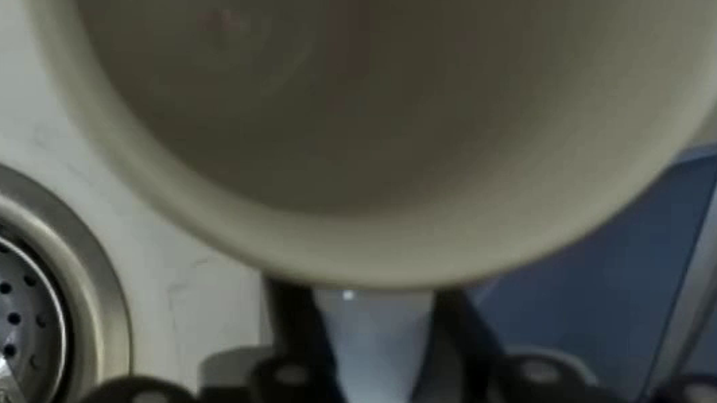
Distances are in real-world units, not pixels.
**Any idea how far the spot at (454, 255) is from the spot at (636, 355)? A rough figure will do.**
About 18 cm.

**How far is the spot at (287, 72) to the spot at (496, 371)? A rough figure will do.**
About 12 cm.

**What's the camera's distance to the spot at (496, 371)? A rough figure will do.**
About 13 cm.

